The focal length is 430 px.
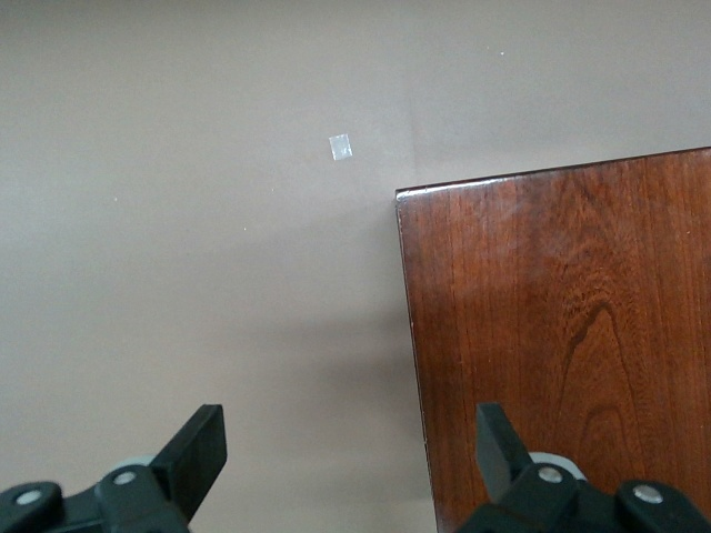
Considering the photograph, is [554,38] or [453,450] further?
[554,38]

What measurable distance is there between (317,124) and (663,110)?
42.9cm

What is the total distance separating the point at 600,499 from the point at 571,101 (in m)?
0.543

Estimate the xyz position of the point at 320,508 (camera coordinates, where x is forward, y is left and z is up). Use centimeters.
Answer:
(61.7, 5.6, -34.2)

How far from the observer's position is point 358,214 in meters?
0.563

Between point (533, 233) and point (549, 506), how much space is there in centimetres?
28.4

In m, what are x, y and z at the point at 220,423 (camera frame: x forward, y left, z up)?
(0.152, 0.049, -0.054)

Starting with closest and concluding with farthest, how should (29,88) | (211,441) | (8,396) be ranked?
(211,441) < (29,88) < (8,396)

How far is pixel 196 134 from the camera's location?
56.4 cm

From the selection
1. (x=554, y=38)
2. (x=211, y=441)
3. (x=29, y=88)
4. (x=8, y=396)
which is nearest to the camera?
(x=211, y=441)

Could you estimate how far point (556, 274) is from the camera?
1.149ft

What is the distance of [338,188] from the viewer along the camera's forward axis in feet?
1.839

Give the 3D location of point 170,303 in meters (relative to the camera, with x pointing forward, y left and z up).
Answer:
(0.595, 0.261, -0.045)

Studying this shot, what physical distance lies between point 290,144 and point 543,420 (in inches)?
16.81

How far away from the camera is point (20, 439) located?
2.087 ft

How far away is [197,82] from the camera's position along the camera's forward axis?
0.555 m

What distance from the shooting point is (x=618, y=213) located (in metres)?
0.341

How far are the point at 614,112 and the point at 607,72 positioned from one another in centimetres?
4.9

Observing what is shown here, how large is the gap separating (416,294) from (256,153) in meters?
0.322

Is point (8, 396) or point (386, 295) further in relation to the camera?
point (8, 396)

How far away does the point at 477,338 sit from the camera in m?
0.361

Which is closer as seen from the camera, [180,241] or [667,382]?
[667,382]

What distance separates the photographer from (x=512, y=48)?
1.726 ft
